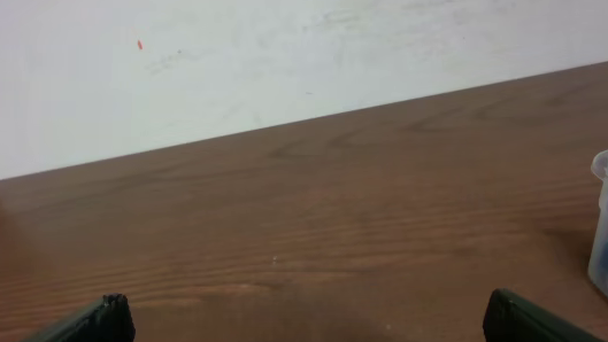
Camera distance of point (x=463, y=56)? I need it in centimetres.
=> About 58.1 cm from the camera.
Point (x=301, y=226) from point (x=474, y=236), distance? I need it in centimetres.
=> Somewhere around 16.2 cm.
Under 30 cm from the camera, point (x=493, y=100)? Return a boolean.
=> False
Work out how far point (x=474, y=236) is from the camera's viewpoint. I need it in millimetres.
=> Roughly 330 mm from the viewpoint.
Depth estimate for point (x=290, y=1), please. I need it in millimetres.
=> Point (x=290, y=1) sits about 529 mm away.
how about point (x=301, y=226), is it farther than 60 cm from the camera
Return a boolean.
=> False
